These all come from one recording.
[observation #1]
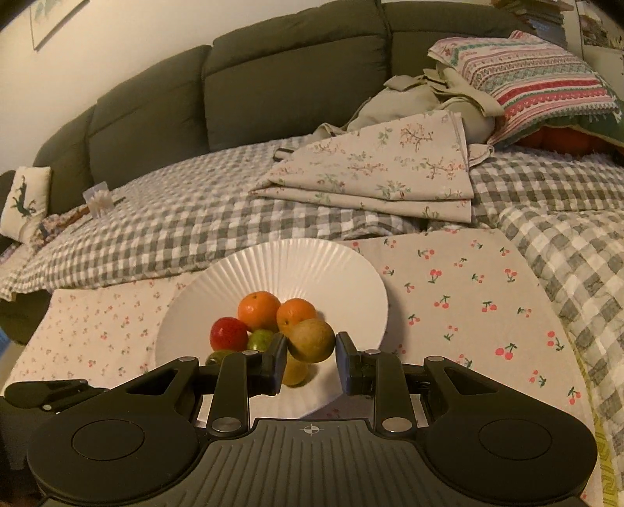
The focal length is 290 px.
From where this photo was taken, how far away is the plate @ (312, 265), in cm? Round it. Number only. 30
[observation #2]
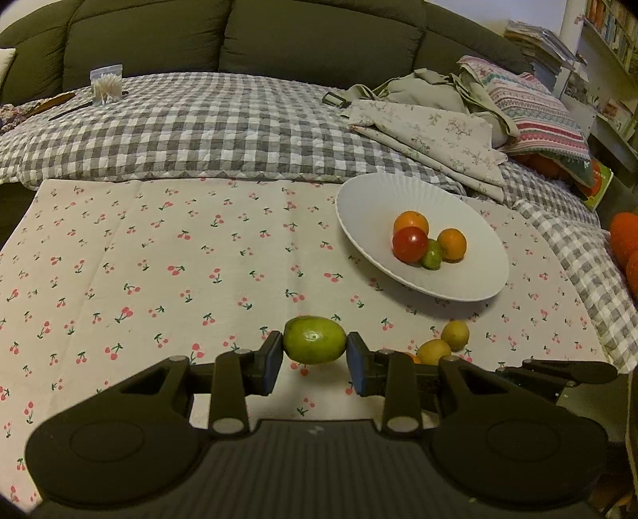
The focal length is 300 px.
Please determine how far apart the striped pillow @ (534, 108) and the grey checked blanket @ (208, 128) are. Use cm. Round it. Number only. 73
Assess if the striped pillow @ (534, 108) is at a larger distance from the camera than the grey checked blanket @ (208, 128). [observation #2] Yes.
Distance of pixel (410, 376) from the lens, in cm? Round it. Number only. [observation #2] 8
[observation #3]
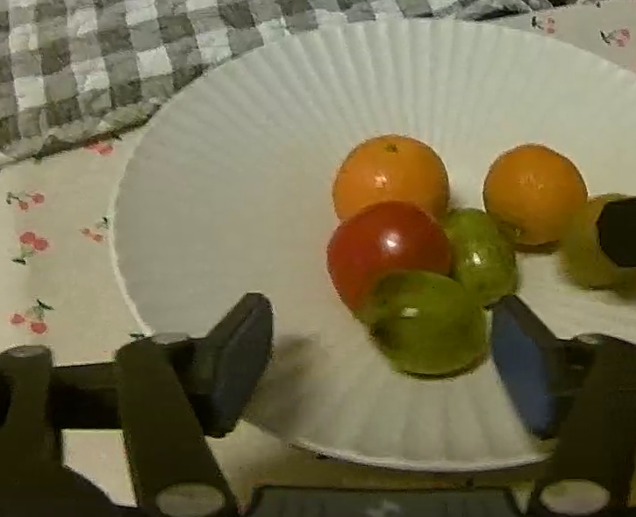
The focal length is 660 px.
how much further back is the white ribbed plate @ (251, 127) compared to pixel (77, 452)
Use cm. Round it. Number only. 7
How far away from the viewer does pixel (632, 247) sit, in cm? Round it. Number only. 16
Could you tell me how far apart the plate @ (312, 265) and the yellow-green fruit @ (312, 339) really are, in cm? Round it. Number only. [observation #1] 17
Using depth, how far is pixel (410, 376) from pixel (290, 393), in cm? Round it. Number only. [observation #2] 14
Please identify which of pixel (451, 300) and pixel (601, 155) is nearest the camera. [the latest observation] pixel (451, 300)
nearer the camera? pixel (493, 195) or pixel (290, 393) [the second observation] pixel (290, 393)
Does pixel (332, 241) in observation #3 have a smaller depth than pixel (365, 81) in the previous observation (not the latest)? Yes.
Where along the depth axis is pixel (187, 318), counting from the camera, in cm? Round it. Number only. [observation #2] 23
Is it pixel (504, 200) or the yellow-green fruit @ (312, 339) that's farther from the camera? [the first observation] pixel (504, 200)
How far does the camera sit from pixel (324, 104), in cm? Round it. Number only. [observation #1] 69
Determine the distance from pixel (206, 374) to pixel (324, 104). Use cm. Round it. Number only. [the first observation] 78
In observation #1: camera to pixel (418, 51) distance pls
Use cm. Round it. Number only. 61
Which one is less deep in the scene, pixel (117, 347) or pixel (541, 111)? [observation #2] pixel (117, 347)
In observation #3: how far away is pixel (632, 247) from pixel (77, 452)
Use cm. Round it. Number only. 17
